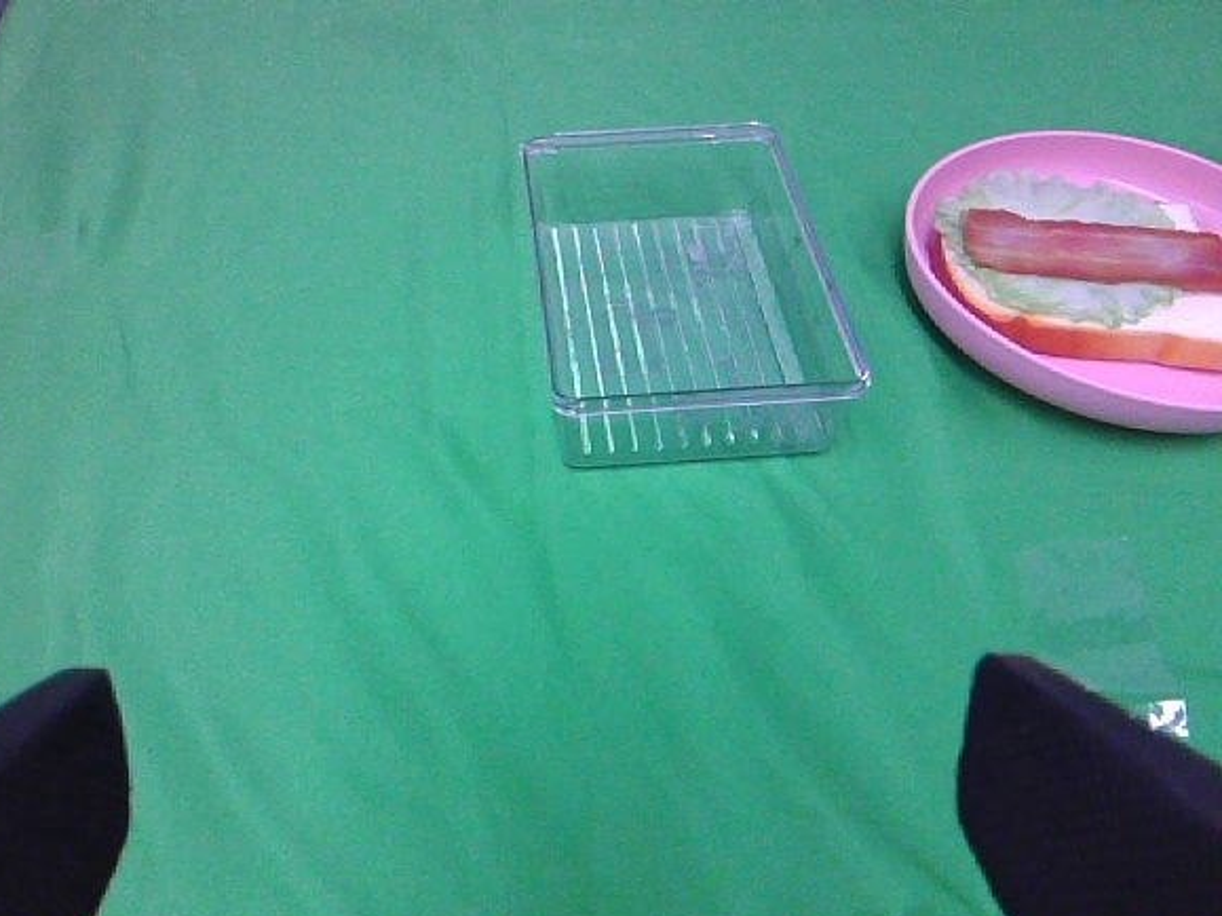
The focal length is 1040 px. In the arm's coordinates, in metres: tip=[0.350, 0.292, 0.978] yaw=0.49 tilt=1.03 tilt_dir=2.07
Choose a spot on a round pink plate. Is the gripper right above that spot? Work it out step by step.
Round pink plate: at (1140, 395)
Spot straight below the gripper: below the image
Gap right in the image ≈ 0.260 m
Gap up in the image ≈ 0.250 m
Image right, in the arm's axes = (cos(yaw), sin(yaw)) = (cos(0.49), sin(0.49)) = (0.882, 0.471)
Image up, in the arm's axes = (-sin(yaw), cos(yaw)) = (-0.471, 0.882)
Move = gap right · image right + gap up · image up = 0.260 · (0.882, 0.471) + 0.250 · (-0.471, 0.882) = (0.112, 0.343) m
New position = tip + move = (0.350, 0.292) + (0.112, 0.343) = (0.462, 0.635) m
Length of the move = √(0.112² + 0.343²) = 0.361 m
Lined up (within 0.02 m)? 0.361 ≥ 0.02, so no
